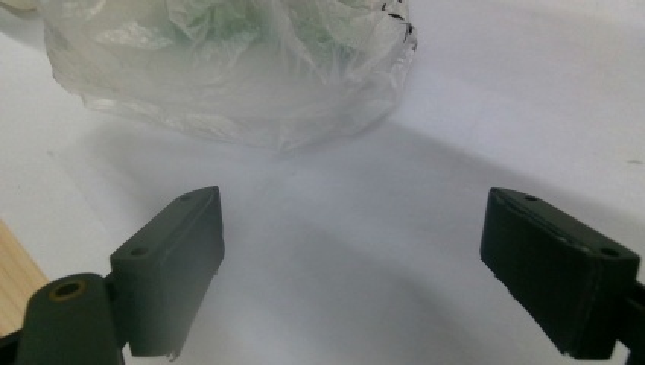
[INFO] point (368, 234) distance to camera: 15 centimeters
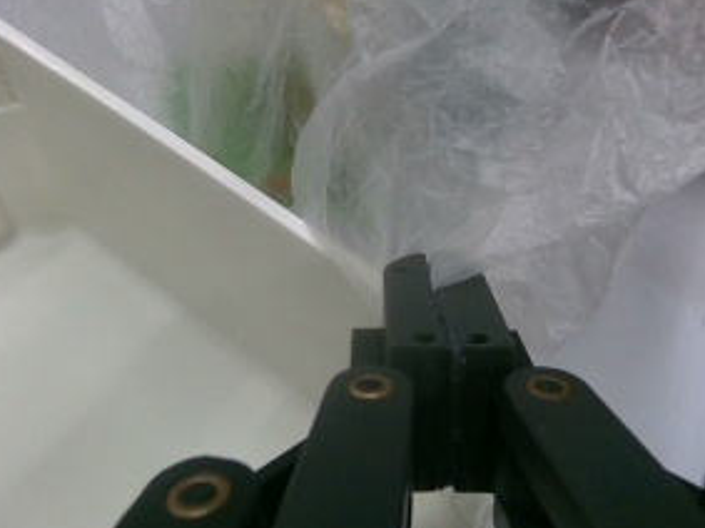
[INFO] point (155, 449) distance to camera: 17 centimeters
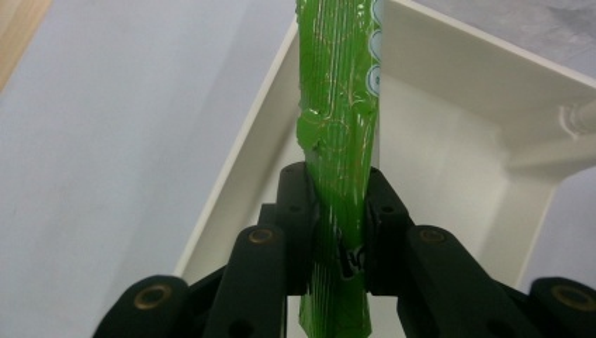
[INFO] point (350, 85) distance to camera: 8 centimeters
